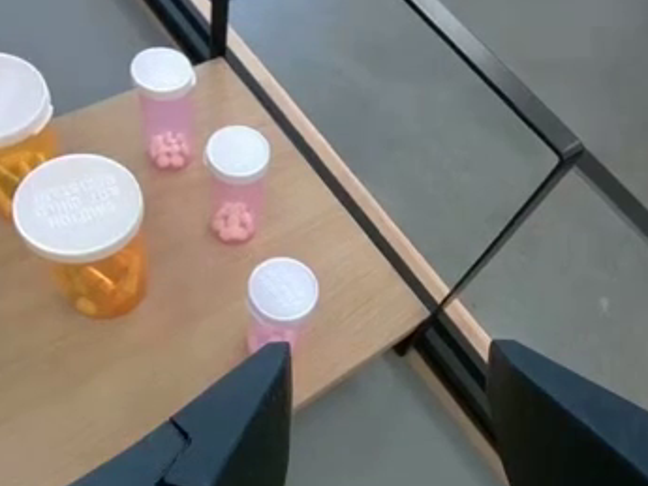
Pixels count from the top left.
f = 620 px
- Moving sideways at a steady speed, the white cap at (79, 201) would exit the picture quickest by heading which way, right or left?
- Left.
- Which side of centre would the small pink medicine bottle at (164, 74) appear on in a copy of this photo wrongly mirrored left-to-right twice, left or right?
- Left.
